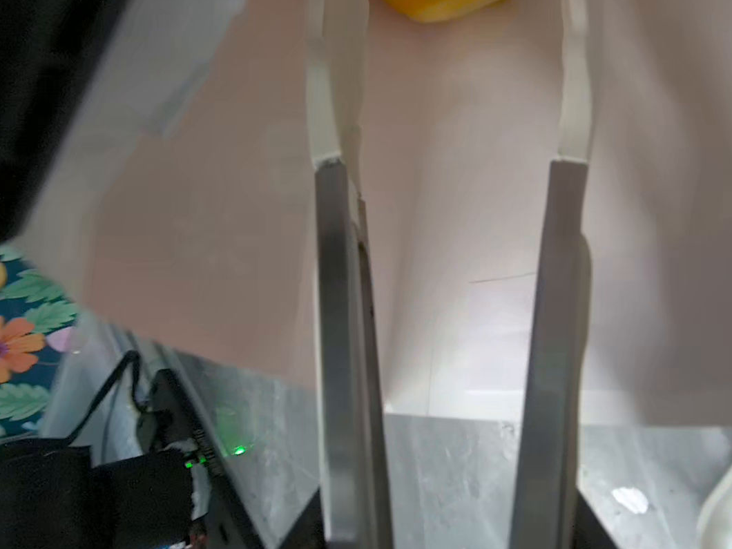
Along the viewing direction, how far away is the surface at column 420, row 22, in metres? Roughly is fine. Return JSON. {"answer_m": 0.18}
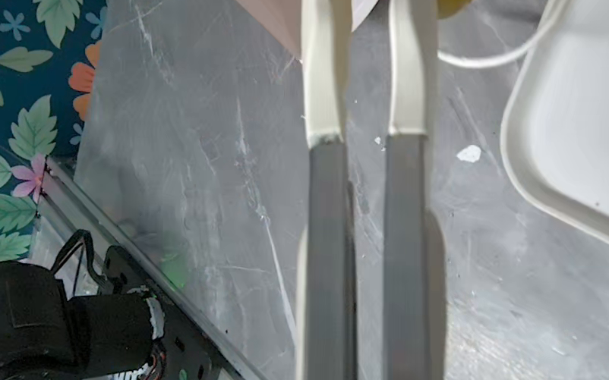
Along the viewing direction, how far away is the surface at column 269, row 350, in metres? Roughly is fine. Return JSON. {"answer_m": 0.36}
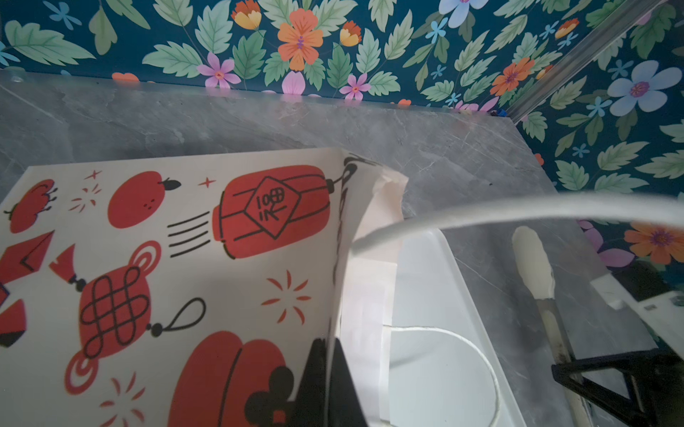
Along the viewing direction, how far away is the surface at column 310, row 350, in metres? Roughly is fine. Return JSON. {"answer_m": 0.08}
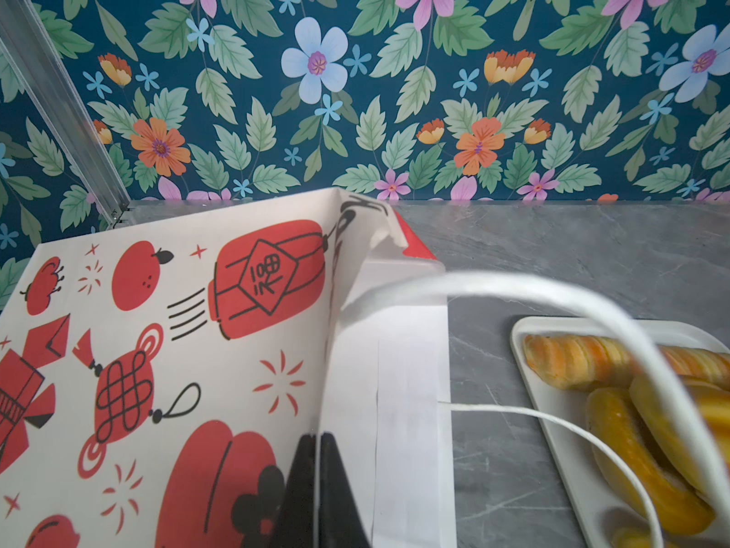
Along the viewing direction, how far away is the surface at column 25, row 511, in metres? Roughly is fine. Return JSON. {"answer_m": 0.12}
